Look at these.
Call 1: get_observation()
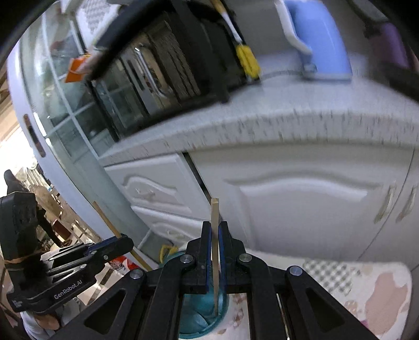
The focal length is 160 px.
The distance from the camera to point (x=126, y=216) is 68.7 centimetres.
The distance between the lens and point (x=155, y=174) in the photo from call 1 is 38.9 centimetres.
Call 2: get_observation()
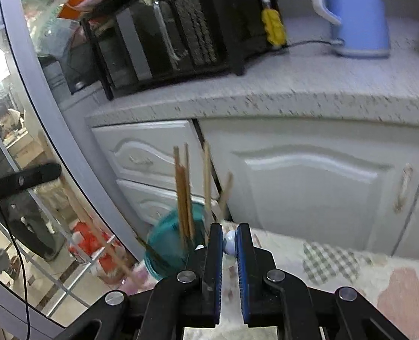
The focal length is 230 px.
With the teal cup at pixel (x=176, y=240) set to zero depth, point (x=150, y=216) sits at 48.0 centimetres.
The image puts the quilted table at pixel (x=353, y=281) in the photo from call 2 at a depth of 28.5 centimetres.
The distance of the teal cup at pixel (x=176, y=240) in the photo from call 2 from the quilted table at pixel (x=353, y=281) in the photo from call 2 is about 29.9 centimetres.
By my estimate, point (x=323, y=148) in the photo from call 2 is 35.5 centimetres from the camera.
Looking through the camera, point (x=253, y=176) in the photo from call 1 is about 28.9 centimetres away.
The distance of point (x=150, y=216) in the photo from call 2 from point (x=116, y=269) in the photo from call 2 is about 37.5 centimetres.
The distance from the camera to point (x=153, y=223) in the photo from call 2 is 87.0 centimetres.
